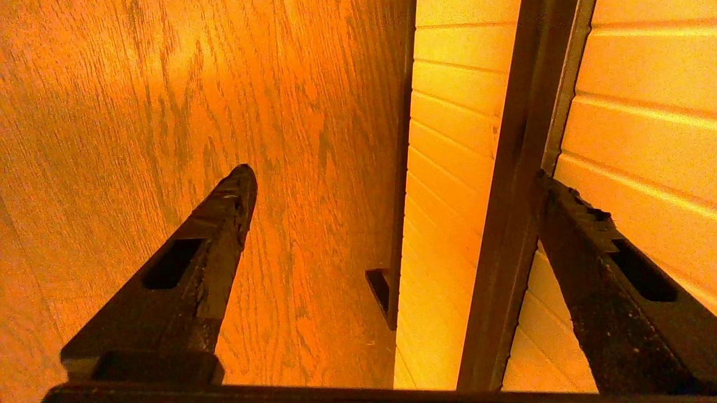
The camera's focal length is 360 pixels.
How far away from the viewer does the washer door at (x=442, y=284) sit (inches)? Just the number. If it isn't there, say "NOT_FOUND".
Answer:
NOT_FOUND
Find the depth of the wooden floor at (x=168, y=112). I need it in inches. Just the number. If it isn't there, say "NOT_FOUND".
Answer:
13.4
